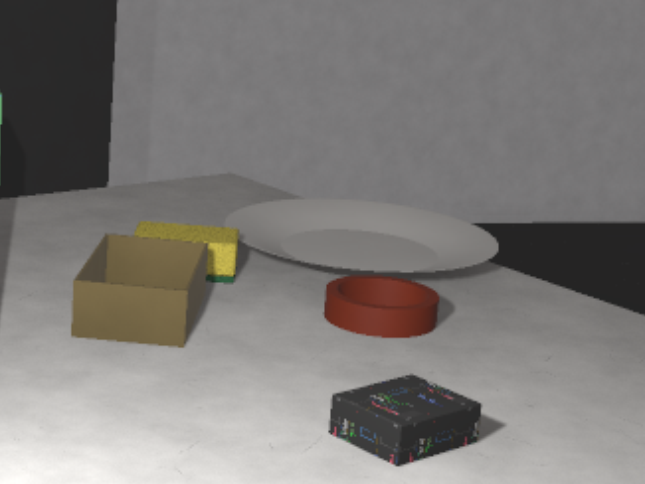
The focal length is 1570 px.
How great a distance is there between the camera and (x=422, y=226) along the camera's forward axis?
1.576 metres

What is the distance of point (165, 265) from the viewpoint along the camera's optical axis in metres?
1.331

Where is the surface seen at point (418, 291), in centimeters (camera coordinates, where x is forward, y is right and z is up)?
(132.9, 8.1, -4.2)

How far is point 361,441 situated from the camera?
1.038 metres

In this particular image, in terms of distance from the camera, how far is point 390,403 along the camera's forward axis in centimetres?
104.4

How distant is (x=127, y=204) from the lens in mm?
1614

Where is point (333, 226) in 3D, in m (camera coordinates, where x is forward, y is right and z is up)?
(1.575, 0.011, 0.016)

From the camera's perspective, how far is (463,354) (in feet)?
4.081

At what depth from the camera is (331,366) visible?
1.190 meters

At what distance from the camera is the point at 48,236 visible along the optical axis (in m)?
1.473

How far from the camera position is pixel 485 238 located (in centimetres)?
152.1
